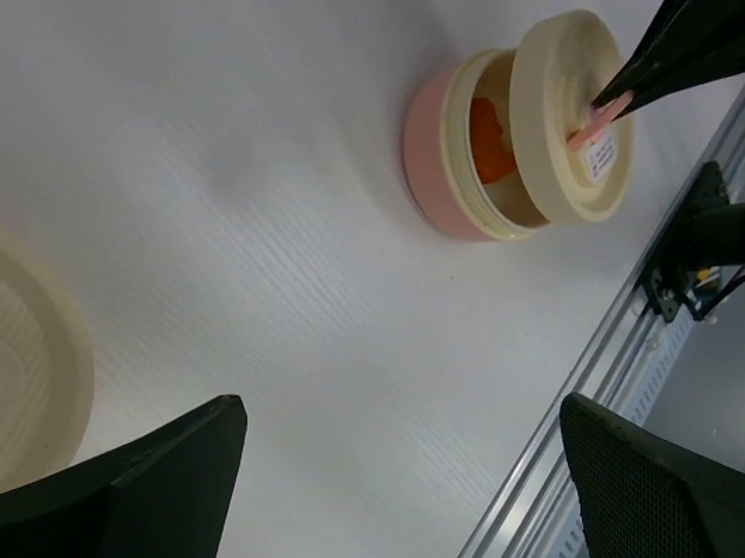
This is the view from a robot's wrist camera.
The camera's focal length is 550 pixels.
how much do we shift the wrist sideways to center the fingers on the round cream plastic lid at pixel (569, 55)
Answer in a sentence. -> The arm's lateral step to align the jaws with the round cream plastic lid at pixel (569, 55) is 9.1 cm to the right.
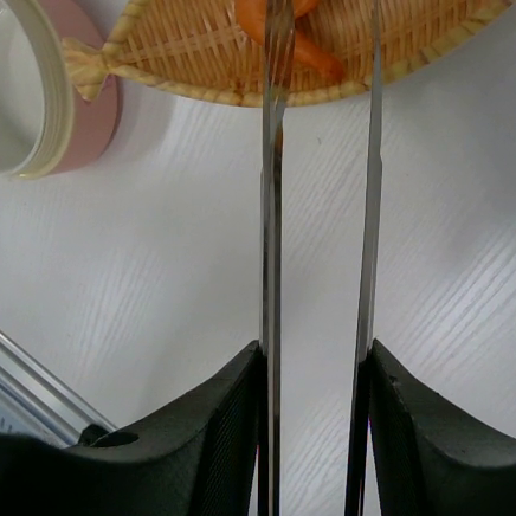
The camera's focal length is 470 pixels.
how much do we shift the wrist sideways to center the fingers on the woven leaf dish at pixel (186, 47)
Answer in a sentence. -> The arm's lateral step to align the jaws with the woven leaf dish at pixel (186, 47) is 6.9 cm to the left.
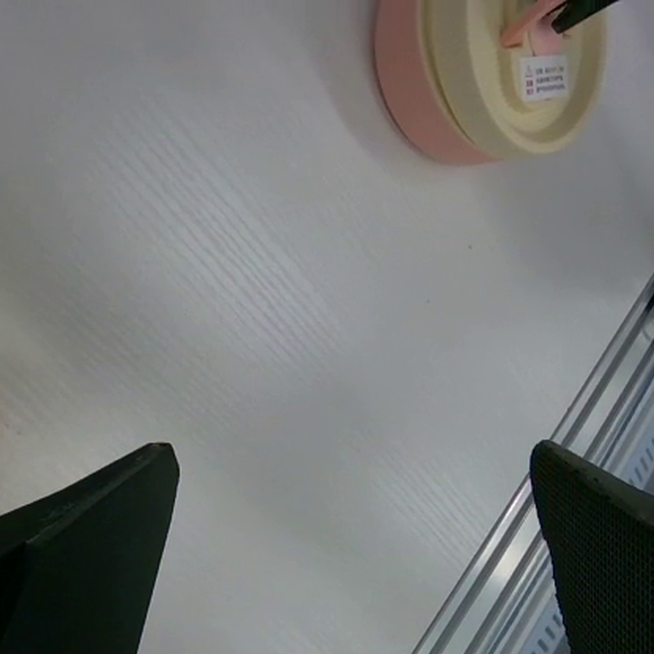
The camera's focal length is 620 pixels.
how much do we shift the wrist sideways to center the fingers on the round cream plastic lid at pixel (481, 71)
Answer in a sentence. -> The arm's lateral step to align the jaws with the round cream plastic lid at pixel (481, 71) is 6.1 cm to the right.
